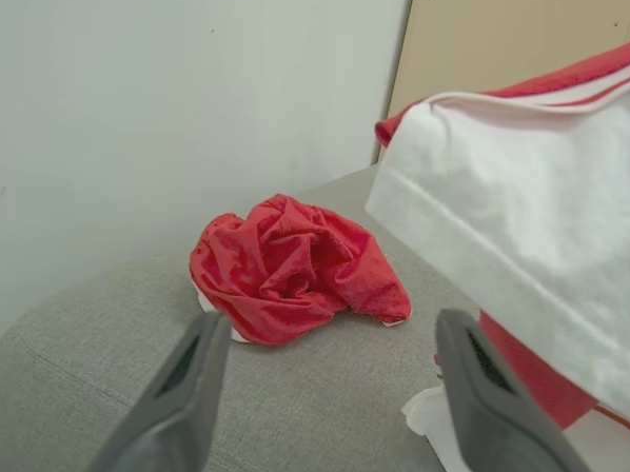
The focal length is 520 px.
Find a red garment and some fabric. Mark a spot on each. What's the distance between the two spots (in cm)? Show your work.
Red garment: at (289, 266), depth ≈ 39.1 cm
Fabric: at (621, 192), depth ≈ 14.8 cm
Gap across the image ≈ 11.1 cm
Depth gap = 39.1 − 14.8 = 24.3 cm
Distance = √(gap across the image² + depth gap²) = √(11.1² + 24.3²) = 26.7 cm
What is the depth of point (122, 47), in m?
0.692
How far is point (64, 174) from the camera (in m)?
0.684
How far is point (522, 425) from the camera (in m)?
0.077
